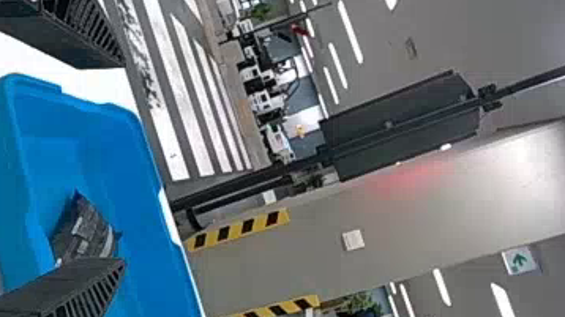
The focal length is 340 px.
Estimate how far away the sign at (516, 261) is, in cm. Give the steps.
Actual size ≈ 24.7 cm
Opposite edges: (505, 264), (534, 257)
Size in the image = √((534 − 505)² + (264 − 257)²) = 30 px
Depth = focal length × actual size / size in the image = 340 × 24.7 / 30 = 279.9 cm
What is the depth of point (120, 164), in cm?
49.1
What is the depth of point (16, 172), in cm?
26.9
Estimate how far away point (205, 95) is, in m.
4.724
